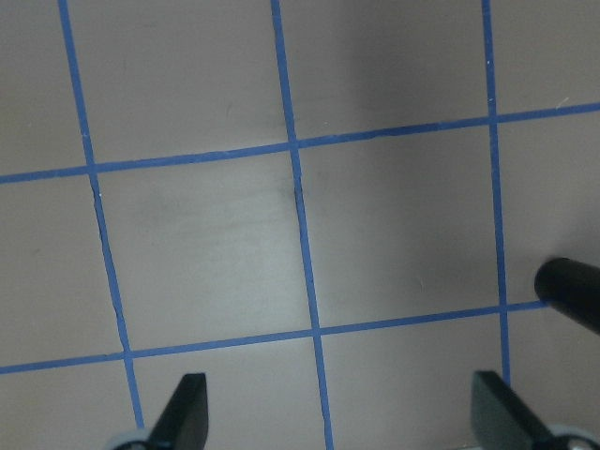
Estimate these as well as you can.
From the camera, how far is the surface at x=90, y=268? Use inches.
about 20.9 in

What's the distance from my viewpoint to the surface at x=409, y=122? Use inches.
about 20.3 in

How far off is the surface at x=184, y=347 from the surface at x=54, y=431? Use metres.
about 0.207 m

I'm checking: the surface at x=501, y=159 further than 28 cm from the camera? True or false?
true

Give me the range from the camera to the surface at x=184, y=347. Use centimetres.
about 54.9 cm

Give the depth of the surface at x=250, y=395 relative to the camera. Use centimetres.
about 56.0 cm

